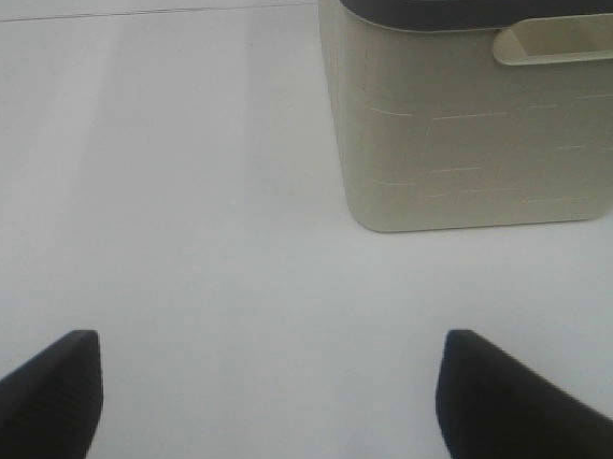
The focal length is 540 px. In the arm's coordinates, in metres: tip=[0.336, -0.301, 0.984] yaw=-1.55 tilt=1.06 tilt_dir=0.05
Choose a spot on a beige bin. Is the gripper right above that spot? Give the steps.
Beige bin: pixel (464, 118)
Going straight down, the gripper lands: below the image
Gap right in the image ≈ 0.116 m
Gap up in the image ≈ 0.207 m
Image right, in the arm's axes = (cos(yaw), sin(yaw)) = (cos(-1.55), sin(-1.55)) = (0.021, -1.000)
Image up, in the arm's axes = (-sin(yaw), cos(yaw)) = (1.000, 0.021)
Move = gap right * image right + gap up * image up = 0.116 * (0.021, -1.000) + 0.207 * (1.000, 0.021) = (0.209, -0.112) m
New position = tip + move = (0.336, -0.301) + (0.209, -0.112) = (0.545, -0.413) m
Length of the move = sqrt(0.209^2 + (-0.112)^2) = 0.237 m
Lined up (within 0.02 m)? 0.237 >= 0.02, so no
